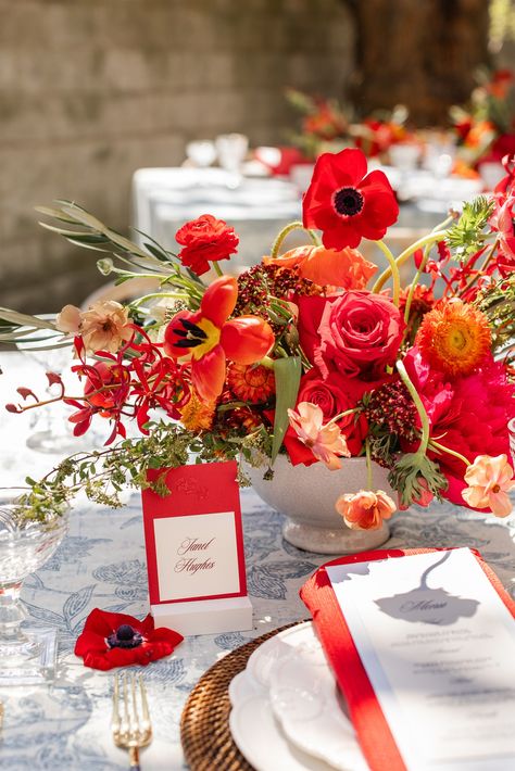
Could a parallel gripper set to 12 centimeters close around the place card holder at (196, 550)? yes
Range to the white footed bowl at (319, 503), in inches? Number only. 47.8
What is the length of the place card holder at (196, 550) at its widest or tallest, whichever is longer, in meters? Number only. 0.129
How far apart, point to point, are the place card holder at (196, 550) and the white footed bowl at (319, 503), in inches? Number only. 4.6
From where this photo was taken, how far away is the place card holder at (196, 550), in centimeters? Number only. 115.7
